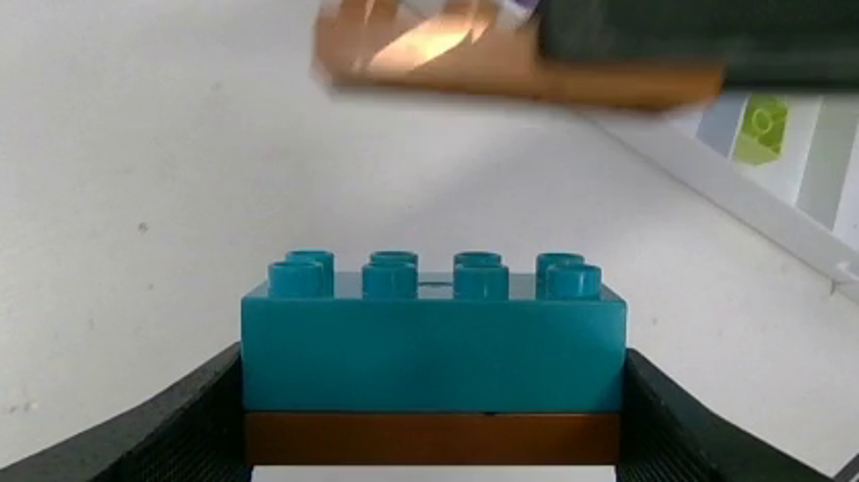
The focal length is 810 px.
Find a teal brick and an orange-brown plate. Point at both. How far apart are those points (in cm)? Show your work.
Teal brick: pixel (433, 345), depth ≈ 13.3 cm
Orange-brown plate: pixel (433, 437), depth ≈ 13.5 cm
Offset across the image ≈ 1.6 cm
Depth offset = 13.5 - 13.3 = 0.2 cm
Distance = √(offset across the image² + depth offset²) = √(1.6² + 0.2²) = 1.6 cm
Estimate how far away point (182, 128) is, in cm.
31.4
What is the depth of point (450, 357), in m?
0.133
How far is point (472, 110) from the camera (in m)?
0.374
